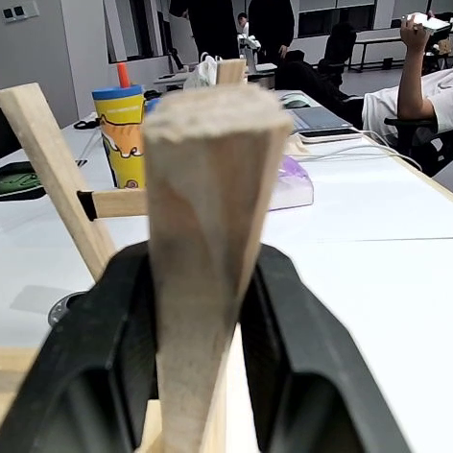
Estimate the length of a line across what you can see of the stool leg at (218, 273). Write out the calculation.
Actual span ≈ 8.5 cm
Edge pixels: (218, 85), (218, 385)
Apparent span = 385 - 85 = 300 px
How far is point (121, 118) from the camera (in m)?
0.48
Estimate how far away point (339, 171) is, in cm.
60.0
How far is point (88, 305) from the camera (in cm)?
6.2
